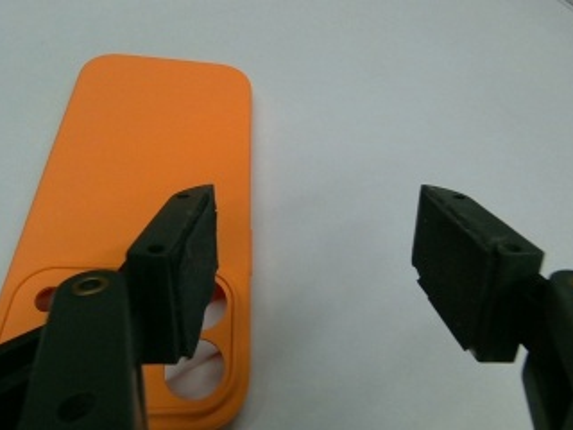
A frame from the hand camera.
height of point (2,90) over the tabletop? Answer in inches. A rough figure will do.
0 inches
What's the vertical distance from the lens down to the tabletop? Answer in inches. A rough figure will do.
5 inches
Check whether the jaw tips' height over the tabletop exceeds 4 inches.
No
